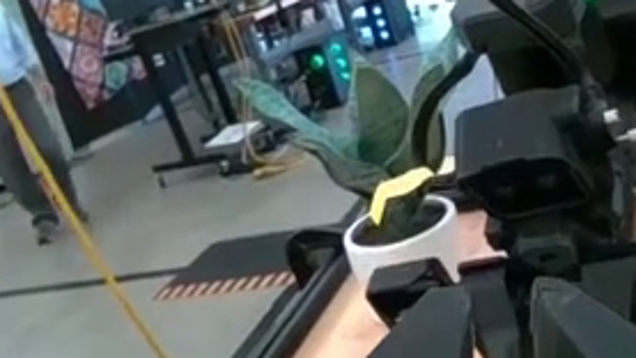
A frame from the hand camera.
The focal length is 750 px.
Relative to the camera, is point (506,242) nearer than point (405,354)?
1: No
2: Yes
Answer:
1
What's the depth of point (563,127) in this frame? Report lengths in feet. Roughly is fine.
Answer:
1ft.
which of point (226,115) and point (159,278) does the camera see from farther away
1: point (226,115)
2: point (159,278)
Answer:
1
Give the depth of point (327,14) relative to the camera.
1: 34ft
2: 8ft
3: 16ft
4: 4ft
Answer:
3
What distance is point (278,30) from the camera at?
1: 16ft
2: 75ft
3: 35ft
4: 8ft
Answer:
1
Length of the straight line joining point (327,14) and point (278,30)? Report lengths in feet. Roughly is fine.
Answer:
1ft.
